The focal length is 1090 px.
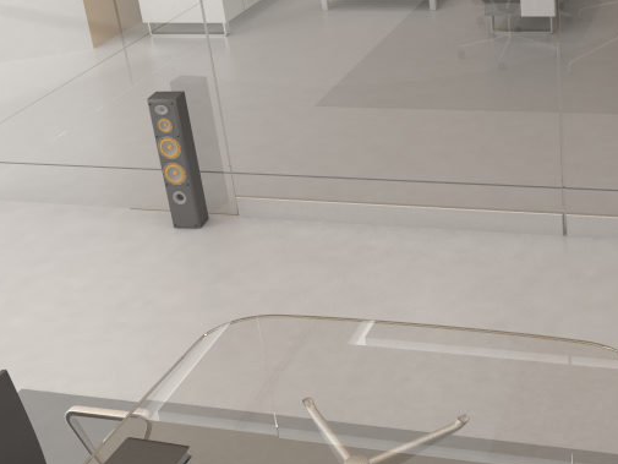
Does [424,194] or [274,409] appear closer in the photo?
[274,409]

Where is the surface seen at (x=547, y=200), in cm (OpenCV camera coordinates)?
(112, -15, 500)

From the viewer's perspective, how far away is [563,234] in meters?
5.05

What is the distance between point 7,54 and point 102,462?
3.50 m

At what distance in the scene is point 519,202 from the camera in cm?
507

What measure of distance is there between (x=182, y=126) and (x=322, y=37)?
86 cm

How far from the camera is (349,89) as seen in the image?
513 centimetres

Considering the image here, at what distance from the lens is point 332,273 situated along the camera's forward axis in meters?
5.04

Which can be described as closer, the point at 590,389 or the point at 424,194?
the point at 590,389

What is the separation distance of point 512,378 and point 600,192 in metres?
2.24

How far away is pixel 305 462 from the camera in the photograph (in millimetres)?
2700

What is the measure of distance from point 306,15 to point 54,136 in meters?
1.69

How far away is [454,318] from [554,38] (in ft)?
4.25

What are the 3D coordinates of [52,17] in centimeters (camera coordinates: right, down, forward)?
(-128, -108, 560)

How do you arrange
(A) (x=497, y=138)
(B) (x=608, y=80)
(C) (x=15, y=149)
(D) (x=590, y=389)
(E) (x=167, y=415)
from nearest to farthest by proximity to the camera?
(D) (x=590, y=389) → (E) (x=167, y=415) → (B) (x=608, y=80) → (A) (x=497, y=138) → (C) (x=15, y=149)

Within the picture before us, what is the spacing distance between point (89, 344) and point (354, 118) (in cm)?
159

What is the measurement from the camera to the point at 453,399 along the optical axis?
9.29ft

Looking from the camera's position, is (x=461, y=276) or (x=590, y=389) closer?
(x=590, y=389)

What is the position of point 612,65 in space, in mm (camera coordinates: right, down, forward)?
(1313, -722, 4581)

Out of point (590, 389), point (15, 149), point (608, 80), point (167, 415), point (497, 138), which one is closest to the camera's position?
point (590, 389)

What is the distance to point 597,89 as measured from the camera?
466 centimetres

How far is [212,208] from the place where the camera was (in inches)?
228

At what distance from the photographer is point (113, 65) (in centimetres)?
560
